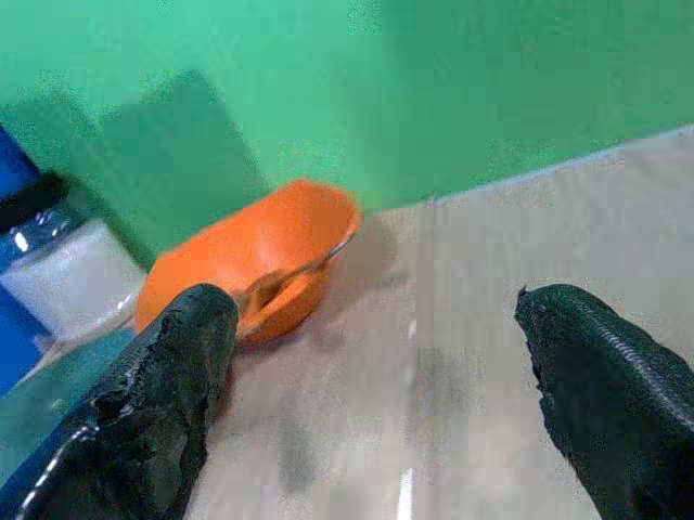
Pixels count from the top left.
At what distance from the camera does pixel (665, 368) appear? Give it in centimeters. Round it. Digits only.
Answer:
6
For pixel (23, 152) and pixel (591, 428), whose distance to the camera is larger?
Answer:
pixel (23, 152)
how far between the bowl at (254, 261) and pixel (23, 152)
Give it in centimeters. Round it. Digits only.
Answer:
25
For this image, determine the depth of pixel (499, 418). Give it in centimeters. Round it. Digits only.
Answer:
21
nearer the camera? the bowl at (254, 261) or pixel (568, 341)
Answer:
pixel (568, 341)
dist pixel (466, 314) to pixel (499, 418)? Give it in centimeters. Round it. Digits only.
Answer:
7
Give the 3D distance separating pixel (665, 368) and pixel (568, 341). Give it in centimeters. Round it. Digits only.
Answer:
2
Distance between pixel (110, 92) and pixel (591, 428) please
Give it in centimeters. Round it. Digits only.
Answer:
41
